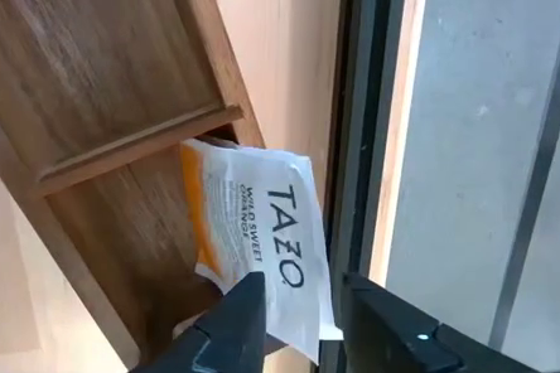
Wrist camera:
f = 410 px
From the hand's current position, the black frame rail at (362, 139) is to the right.
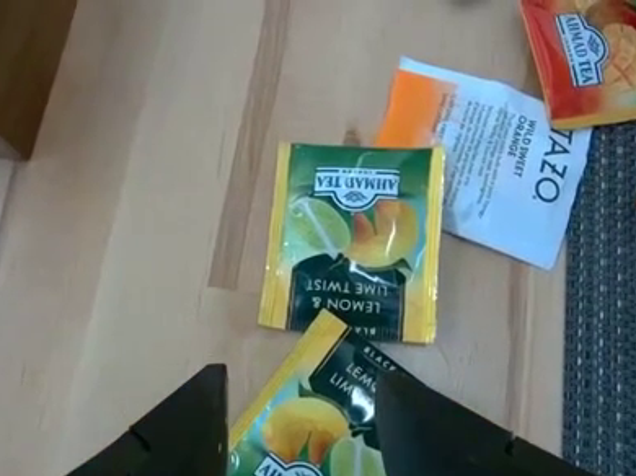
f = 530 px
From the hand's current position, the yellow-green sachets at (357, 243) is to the right.
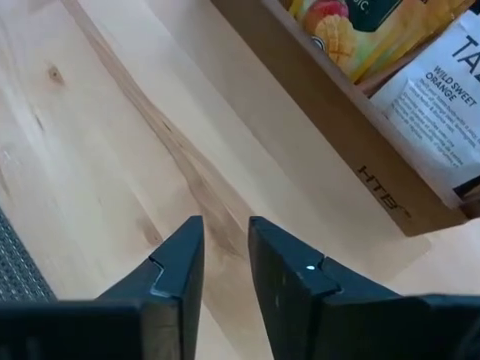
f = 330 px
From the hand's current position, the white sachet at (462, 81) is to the right.
